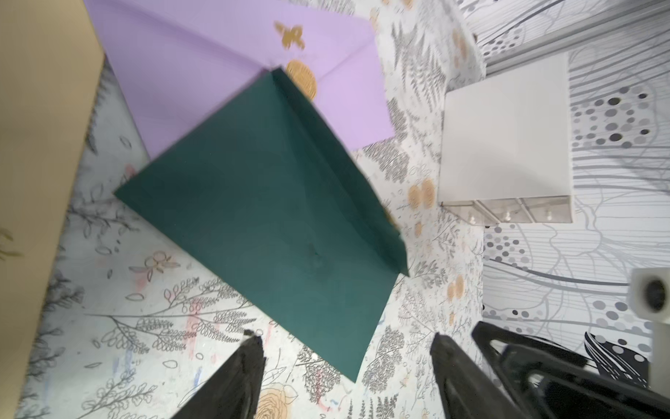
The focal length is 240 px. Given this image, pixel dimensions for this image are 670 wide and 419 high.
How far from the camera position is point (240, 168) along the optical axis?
152 mm

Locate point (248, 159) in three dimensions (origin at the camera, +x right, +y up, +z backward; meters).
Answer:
(-0.053, 0.029, -0.156)

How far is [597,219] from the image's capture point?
0.46m

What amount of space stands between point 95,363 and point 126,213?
6.0cm

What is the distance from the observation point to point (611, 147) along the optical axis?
1.485 feet

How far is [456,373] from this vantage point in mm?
73

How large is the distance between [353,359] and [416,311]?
124 millimetres

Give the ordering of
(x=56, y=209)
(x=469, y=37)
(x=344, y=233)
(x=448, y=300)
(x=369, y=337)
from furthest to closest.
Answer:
1. (x=469, y=37)
2. (x=448, y=300)
3. (x=369, y=337)
4. (x=344, y=233)
5. (x=56, y=209)

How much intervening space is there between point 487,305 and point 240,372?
2.128 ft

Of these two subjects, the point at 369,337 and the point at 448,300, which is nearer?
the point at 369,337

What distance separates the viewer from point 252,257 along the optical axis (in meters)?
0.16

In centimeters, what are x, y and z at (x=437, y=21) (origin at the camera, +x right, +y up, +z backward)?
(15.6, 26.7, -36.6)

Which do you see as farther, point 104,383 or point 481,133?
point 481,133

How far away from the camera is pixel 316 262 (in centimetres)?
19.3

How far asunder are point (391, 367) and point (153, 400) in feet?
0.72

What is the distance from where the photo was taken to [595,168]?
0.47m

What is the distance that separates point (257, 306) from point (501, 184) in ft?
1.04

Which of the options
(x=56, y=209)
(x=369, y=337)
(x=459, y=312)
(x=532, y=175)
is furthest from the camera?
(x=459, y=312)

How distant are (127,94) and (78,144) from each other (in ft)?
0.09

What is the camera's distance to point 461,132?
0.36 metres

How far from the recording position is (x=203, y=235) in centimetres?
13.8

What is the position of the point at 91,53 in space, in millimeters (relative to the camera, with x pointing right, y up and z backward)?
(-104, 62, -109)

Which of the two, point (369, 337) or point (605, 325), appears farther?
point (605, 325)
